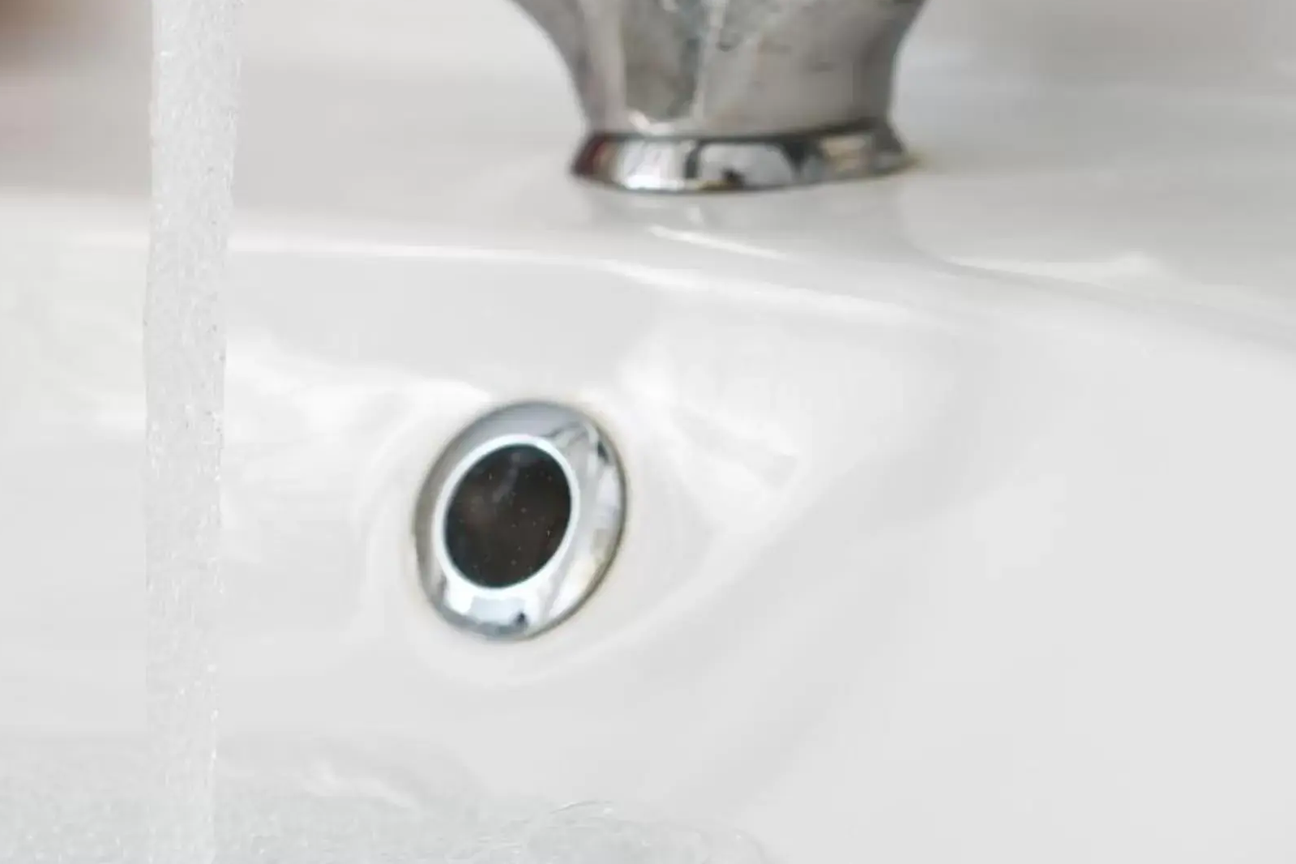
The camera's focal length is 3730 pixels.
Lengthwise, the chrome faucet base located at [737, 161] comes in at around 5.0cm.
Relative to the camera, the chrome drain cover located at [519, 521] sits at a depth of 51.6cm.
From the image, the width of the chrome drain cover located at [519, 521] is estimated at 2.8cm.
